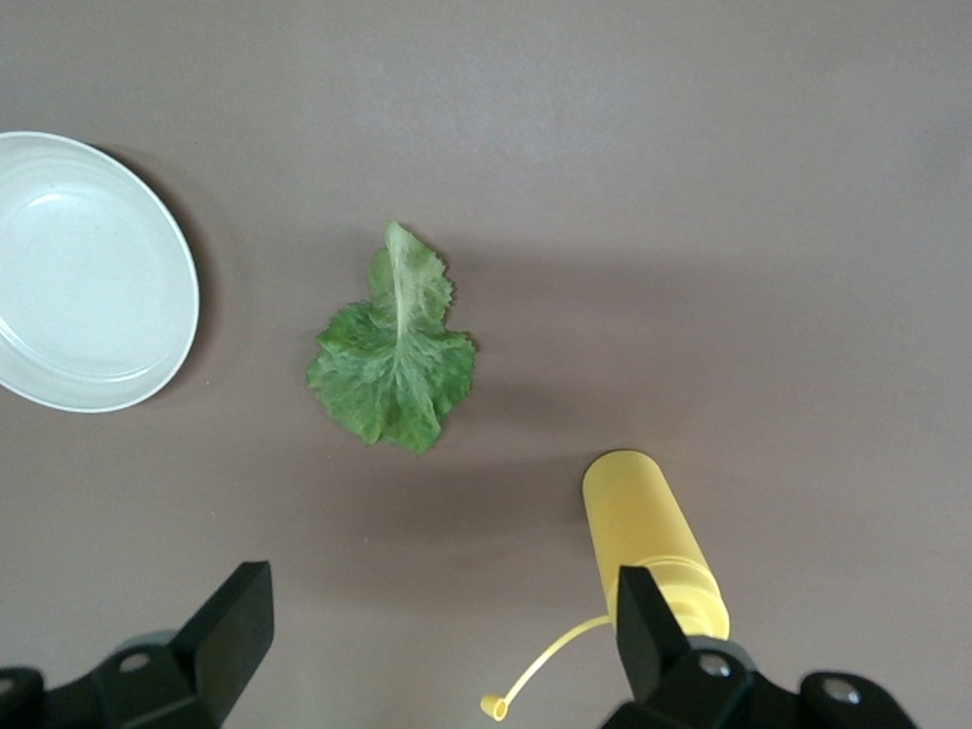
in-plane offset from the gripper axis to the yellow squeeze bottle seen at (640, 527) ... 0.10 meters to the right, 0.06 meters down
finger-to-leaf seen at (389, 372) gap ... 0.28 meters
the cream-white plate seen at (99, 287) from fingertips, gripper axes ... 0.28 meters to the left, 0.09 meters up, 0.29 meters forward
